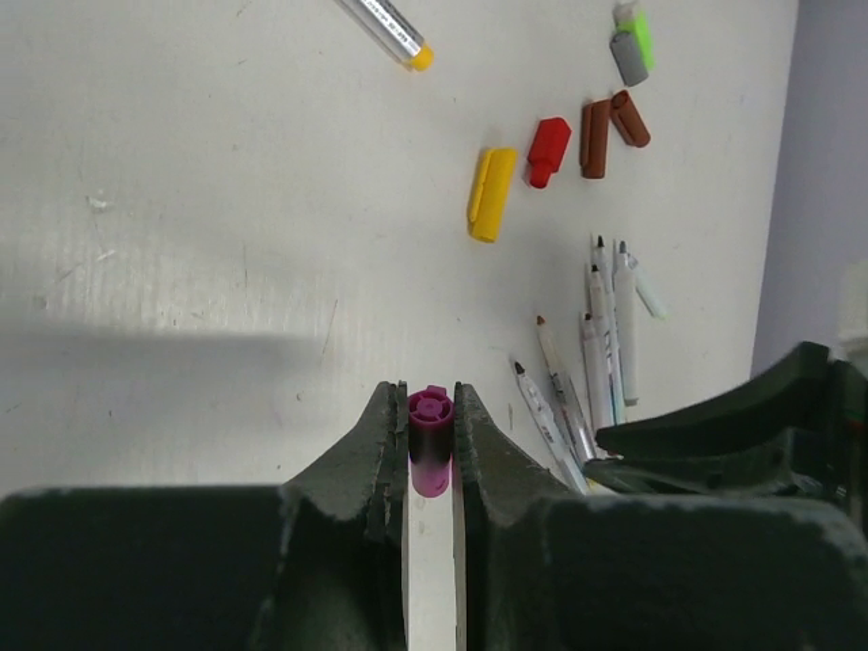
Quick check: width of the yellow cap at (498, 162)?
Roughly 0.6 in
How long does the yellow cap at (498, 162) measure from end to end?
Roughly 1.6 in
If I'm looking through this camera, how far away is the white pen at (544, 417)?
Roughly 11.5 in
